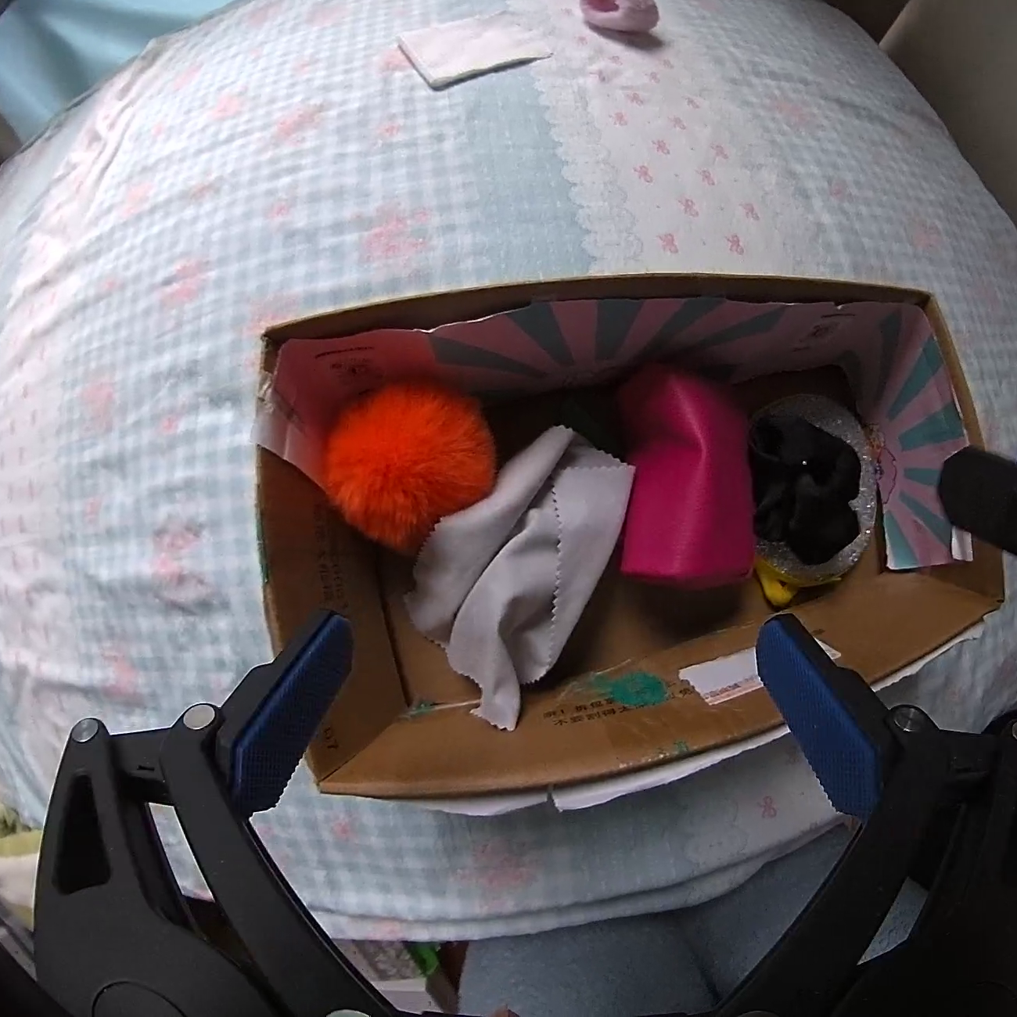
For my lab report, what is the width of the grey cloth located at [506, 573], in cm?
7 cm
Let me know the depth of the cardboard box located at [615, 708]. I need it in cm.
17 cm
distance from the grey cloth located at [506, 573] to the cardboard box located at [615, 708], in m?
0.07 m
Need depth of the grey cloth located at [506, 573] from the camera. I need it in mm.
184 mm
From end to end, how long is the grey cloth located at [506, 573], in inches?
5 in
